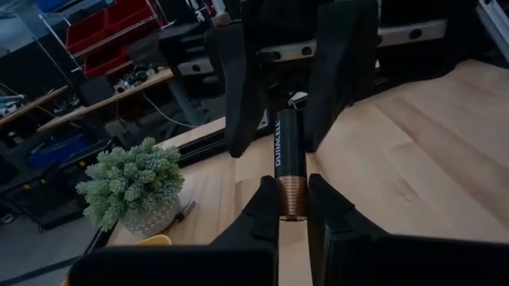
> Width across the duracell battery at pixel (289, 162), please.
Approximately 0.5 inches
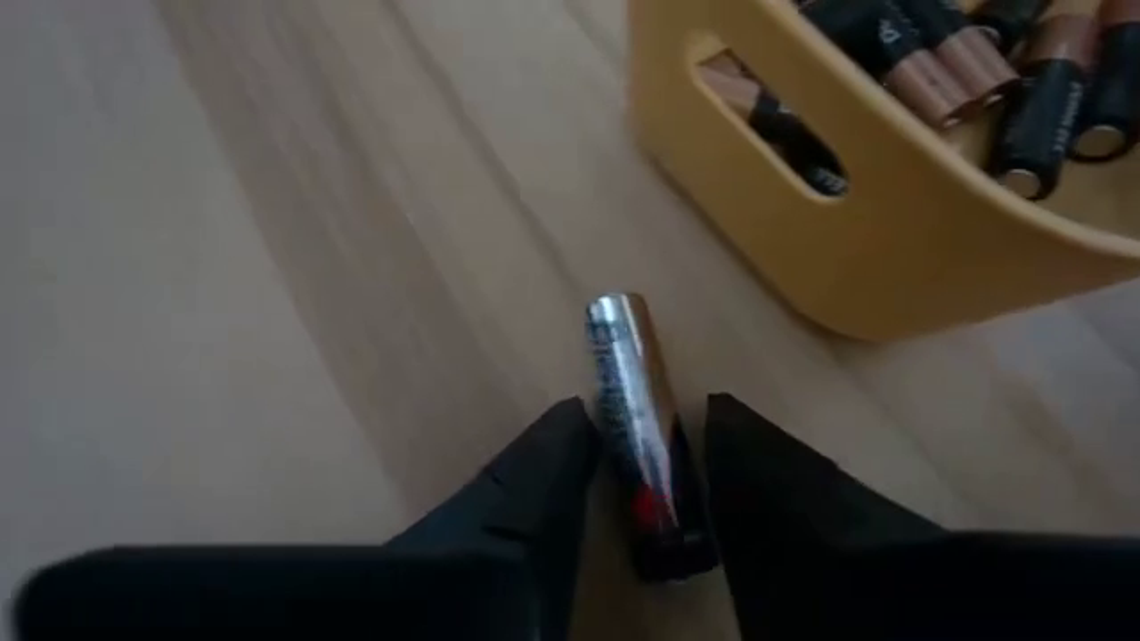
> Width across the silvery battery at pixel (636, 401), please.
Approximately 0.5 inches
